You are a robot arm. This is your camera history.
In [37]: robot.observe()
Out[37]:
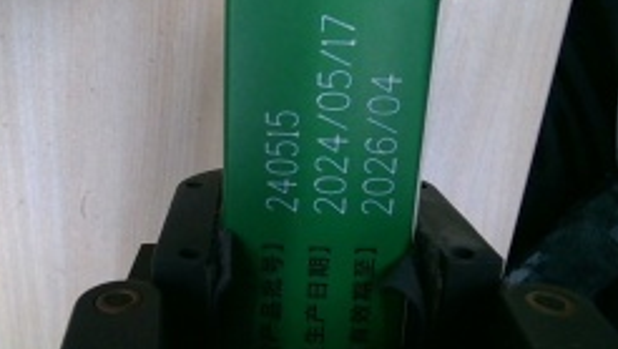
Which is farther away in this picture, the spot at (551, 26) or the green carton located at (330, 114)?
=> The spot at (551, 26) is further away.
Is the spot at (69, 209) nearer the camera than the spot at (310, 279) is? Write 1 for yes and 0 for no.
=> 0
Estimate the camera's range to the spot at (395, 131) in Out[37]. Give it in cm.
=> Maybe 8.2 cm.
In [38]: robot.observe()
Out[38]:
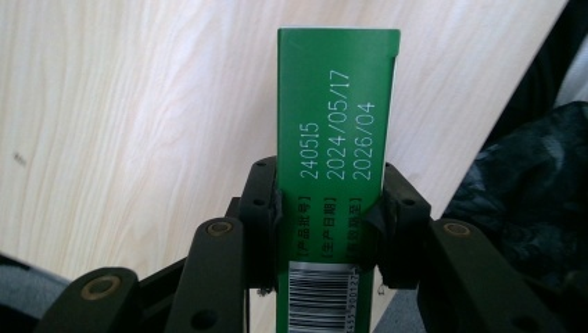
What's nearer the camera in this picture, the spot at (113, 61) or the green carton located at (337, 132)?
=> The green carton located at (337, 132) is closer.
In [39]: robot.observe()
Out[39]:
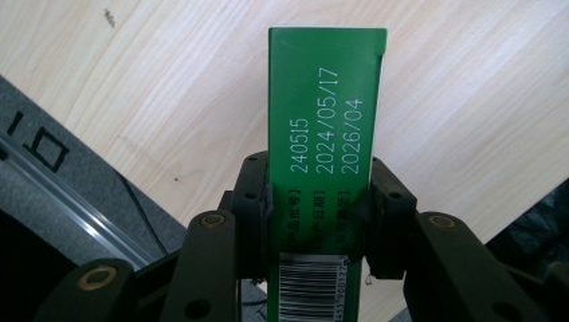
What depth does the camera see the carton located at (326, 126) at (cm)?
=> Approximately 8.1 cm.
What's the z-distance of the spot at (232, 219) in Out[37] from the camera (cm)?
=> Approximately 8.4 cm.
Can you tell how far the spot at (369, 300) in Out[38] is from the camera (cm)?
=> Somewhere near 9.1 cm.
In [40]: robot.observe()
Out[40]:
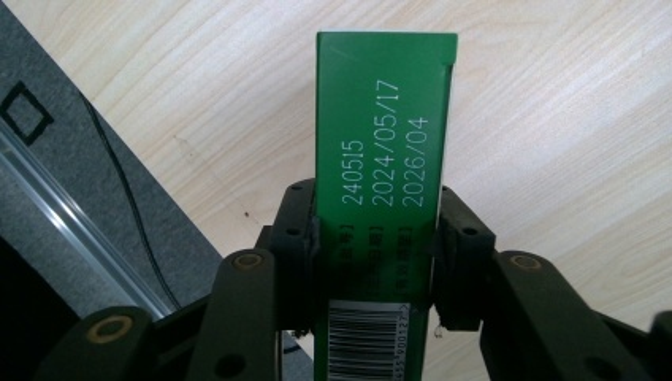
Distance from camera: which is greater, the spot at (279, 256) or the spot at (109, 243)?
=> The spot at (109, 243), I'd say.
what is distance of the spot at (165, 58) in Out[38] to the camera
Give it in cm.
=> It's 25.0 cm away.
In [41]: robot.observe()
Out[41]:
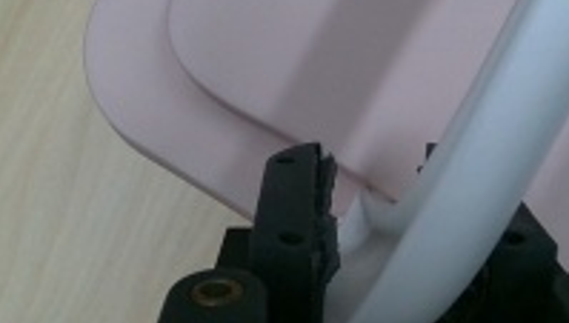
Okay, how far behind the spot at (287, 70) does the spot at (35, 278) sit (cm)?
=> About 16.3 cm.
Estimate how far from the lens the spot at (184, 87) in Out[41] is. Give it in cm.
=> About 13.9 cm.
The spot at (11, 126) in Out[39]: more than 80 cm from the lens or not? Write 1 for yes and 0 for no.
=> 1
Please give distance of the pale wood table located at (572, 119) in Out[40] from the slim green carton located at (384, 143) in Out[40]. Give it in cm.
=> The distance is about 17.9 cm.
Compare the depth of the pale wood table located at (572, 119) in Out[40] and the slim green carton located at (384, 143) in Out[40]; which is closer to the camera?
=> It's the slim green carton.
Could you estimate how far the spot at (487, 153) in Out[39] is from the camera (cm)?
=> The depth is 24.2 cm.
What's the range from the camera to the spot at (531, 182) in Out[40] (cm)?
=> It's about 21.2 cm away.
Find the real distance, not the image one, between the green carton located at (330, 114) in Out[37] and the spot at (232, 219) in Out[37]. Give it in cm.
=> About 2.2 cm.
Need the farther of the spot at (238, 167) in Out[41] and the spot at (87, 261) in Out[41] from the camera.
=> That's the spot at (87, 261) in Out[41].
